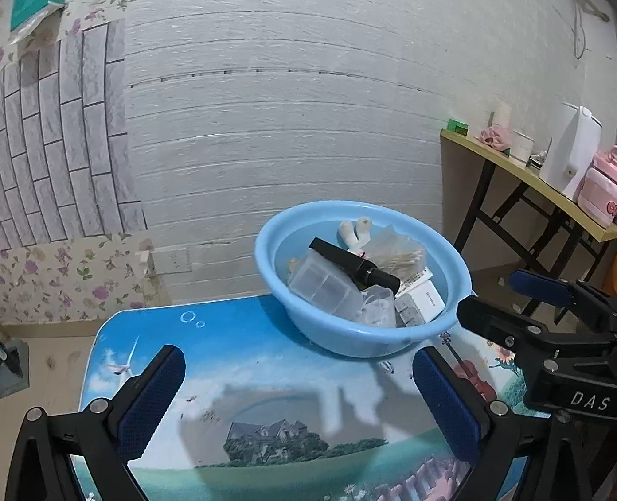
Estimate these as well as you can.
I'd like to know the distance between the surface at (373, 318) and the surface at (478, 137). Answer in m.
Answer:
I'd say 0.896m.
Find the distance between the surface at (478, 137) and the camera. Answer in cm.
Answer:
It's roughly 77.6cm from the lens.
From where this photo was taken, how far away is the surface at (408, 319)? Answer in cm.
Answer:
Estimated at 25.0cm.
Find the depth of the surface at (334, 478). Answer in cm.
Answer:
I'd say 17.6cm.
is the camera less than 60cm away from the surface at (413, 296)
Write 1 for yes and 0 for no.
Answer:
1
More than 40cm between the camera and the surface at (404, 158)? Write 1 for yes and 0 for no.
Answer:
1
